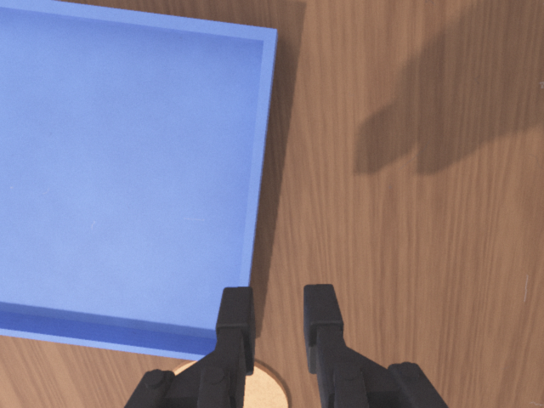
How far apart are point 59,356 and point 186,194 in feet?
0.519

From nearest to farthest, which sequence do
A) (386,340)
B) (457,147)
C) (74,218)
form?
(457,147) < (74,218) < (386,340)

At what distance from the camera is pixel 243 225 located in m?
0.182

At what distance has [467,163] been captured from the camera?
0.549ft

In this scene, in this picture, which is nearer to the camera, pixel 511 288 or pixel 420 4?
pixel 420 4

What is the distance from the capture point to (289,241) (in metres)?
0.187

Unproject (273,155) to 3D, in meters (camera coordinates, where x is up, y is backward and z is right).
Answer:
(0.026, -0.171, 0.001)

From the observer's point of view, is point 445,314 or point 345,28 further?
point 445,314

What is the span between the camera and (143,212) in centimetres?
18.2

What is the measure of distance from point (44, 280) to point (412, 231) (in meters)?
0.222

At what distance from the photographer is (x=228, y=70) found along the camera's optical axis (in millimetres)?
155

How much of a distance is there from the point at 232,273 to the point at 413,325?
117mm

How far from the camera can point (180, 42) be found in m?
0.152

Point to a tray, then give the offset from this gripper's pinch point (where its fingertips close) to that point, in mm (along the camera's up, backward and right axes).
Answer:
(127, 172), offset (55, -56, -80)

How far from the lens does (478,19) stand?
0.145 meters

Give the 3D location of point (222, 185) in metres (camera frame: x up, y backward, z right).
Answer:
(0.010, -0.175, -0.027)

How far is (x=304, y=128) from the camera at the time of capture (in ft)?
0.543

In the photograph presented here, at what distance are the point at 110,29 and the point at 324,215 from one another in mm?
139
